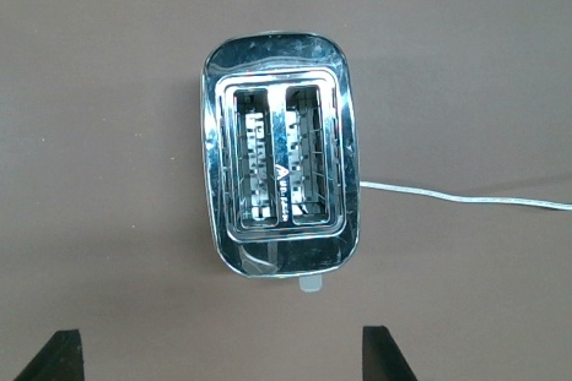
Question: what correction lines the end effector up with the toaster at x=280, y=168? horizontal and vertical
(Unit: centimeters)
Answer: About 4 centimetres right and 2 centimetres up.

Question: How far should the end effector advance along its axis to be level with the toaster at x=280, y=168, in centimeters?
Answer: That'd be 32 centimetres.

